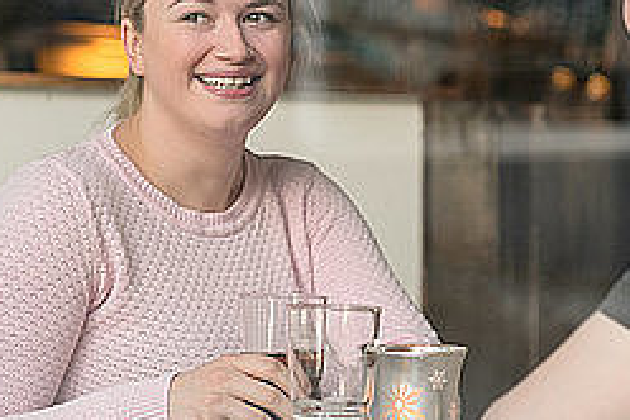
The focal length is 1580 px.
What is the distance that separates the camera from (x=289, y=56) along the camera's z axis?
1865mm

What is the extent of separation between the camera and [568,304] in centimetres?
313

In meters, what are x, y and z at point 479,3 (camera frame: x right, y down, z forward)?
(0.54, -0.67, 5.14)

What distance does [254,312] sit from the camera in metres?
1.54

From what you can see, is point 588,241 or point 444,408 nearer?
point 444,408

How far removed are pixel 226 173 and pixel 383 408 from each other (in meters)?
0.48

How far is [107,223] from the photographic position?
5.46 feet

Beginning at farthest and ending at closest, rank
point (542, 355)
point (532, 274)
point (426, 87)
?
1. point (426, 87)
2. point (532, 274)
3. point (542, 355)

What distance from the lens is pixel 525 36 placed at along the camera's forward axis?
16.5ft

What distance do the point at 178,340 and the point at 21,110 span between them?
1.69 ft

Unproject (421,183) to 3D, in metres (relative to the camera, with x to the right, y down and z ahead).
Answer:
(0.20, -0.05, 2.96)

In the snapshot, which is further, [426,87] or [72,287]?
[426,87]

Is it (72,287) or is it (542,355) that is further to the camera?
(72,287)

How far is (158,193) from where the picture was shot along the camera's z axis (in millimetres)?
1718

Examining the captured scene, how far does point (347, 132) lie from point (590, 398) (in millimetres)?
1599

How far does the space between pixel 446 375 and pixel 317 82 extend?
1.03 m

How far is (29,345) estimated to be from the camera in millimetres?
1600

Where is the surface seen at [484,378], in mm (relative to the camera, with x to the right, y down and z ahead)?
(146, 145, 1370)

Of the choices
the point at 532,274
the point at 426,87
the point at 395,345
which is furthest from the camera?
the point at 426,87

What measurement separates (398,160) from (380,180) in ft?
0.54

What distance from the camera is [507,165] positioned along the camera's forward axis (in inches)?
169

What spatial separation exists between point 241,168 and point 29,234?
0.94 ft

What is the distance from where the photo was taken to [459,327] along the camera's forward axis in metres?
2.19
